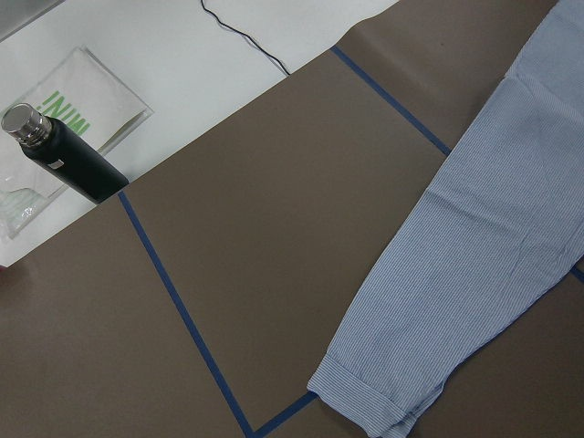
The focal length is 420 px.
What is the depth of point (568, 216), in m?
0.495
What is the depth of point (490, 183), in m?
0.529
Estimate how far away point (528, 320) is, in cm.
46.3
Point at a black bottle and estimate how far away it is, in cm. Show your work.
Position in the image: (47, 141)
Opposite edges: (47, 170), (77, 135)
Span in the image = sqrt((77 - 47)**2 + (170 - 135)**2) = 46 px
Real span ~ 6.6 cm
Distance from the camera = focal length * real span / span in the image = 420 * 6.6 / 46 = 60.3 cm
